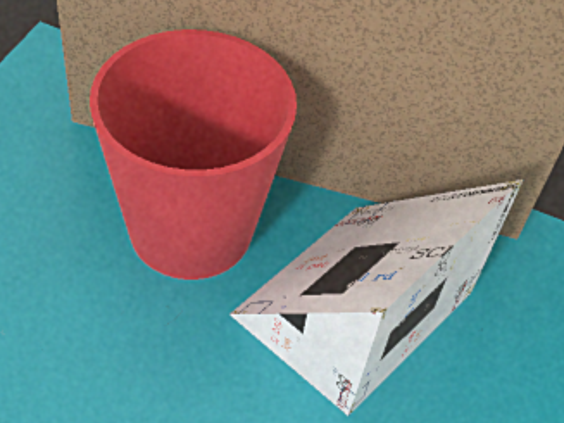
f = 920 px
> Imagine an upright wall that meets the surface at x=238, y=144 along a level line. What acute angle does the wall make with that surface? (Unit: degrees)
9°.
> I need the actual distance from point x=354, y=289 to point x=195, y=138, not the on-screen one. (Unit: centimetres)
11.7 cm.
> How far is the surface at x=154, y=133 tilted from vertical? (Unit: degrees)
9°.
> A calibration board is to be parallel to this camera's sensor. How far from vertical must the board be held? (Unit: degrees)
51°.
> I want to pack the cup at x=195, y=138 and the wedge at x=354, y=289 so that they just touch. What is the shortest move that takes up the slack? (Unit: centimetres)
1.7 cm.
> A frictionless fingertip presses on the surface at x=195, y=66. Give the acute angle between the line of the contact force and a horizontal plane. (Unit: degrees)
9°.
